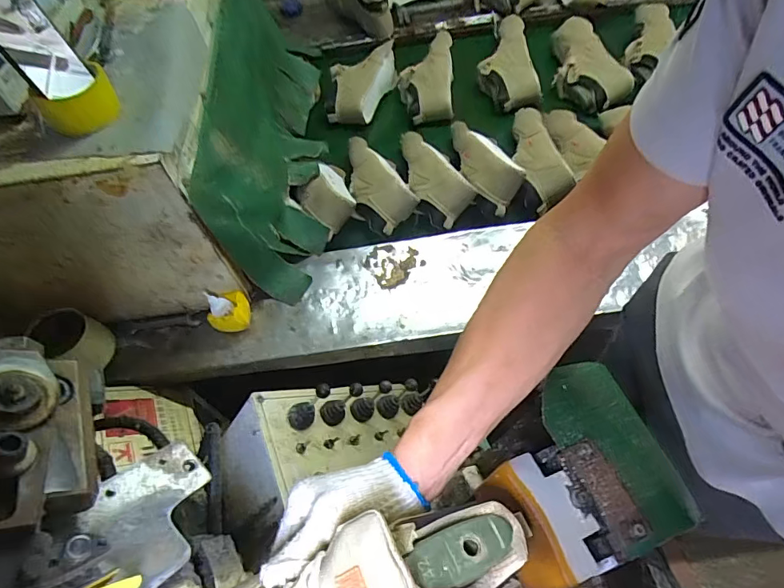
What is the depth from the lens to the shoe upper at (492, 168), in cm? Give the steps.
Edge pixels: (451, 124), (513, 199)
Real size across the view: about 21.5 cm
Apparent size = sqrt((513 - 451)^2 + (199 - 124)^2) = 97 px
Focal length: about 460 px
Distance from the camera = focal length * real size / apparent size = 460 * 21.5 / 97 = 102.0 cm
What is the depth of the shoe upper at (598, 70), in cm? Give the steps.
Edge pixels: (560, 25), (623, 104)
Real size across the view: about 25.4 cm
Apparent size = sqrt((623 - 560)^2 + (104 - 25)^2) = 101 px
Distance from the camera = focal length * real size / apparent size = 460 * 25.4 / 101 = 115.7 cm
